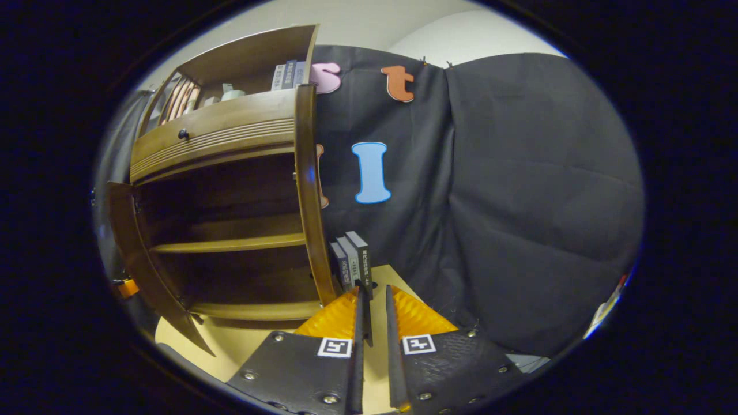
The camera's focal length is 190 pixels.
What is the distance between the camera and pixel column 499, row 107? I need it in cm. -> 53.3 cm, roughly.
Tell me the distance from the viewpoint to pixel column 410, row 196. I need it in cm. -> Depth: 84.2 cm.
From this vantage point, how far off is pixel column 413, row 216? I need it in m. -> It's about 0.884 m away.
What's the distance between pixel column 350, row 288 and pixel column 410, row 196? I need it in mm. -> approx 528 mm
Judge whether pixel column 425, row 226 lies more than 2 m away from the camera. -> No.
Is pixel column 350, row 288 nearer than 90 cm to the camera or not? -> Yes.
